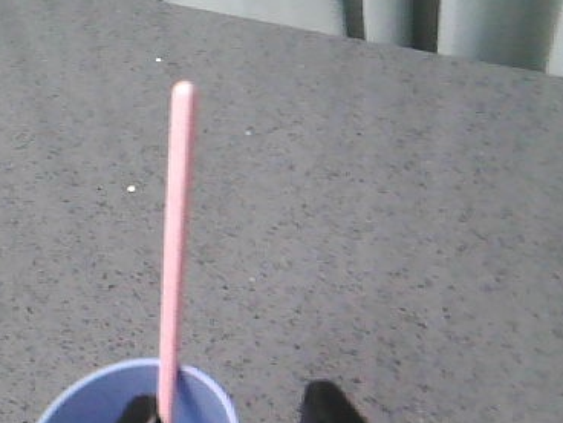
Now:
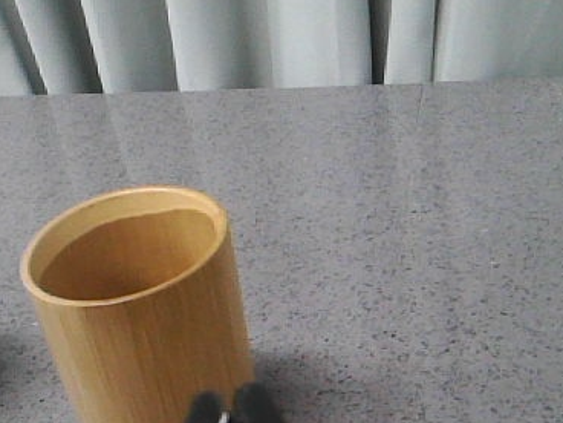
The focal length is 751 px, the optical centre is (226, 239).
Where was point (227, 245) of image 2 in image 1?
out of view
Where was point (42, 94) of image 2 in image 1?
[356, 34]
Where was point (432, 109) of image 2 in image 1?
out of view
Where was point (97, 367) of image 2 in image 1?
out of view
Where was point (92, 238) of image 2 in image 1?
out of view
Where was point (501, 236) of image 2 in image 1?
out of view
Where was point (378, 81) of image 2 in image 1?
out of view
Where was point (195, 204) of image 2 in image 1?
out of view
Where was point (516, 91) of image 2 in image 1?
out of view
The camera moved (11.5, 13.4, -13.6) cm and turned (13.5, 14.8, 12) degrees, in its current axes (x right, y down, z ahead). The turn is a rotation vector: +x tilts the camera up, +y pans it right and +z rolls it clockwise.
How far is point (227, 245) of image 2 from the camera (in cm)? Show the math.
Match in image 1: out of view, so can't triangulate
Depth ~ 28.9 cm
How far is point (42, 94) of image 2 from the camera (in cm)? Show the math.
Match in image 1: (356, 34)
Lens distortion: small
Without the rotation = (356, 34) rotated by (-13.5, -14.8, -12) degrees = (135, 215)
Disparity in y = 215 - 94 = 121 px
Pixels from centre = 215 - 239 = -24 px
Depth = (focal length * move down - pixels from centre * move ahead) / disparity = (751 * 13.4 - (-24) * (-13.6)) / 121 = (10063.4 - 326.4) / 121 = 9737 / 121 = 80.5 cm
